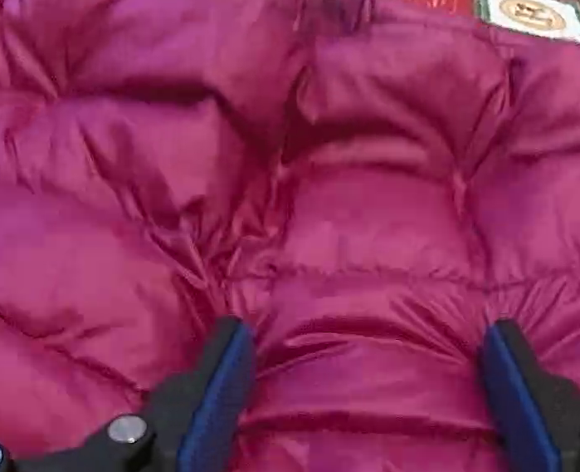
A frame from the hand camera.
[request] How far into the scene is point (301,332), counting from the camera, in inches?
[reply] 5 inches
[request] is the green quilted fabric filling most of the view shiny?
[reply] Shiny yes, but it's magenta, not green.
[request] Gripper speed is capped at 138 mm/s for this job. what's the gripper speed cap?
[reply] 138 mm/s
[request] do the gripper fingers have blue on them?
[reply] Yes, both fingers have blue inner faces.
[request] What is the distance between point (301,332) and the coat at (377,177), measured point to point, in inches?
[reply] 2 inches
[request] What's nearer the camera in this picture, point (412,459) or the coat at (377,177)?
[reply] point (412,459)
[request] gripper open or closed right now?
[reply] Open
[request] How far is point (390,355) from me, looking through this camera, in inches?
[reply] 4 inches
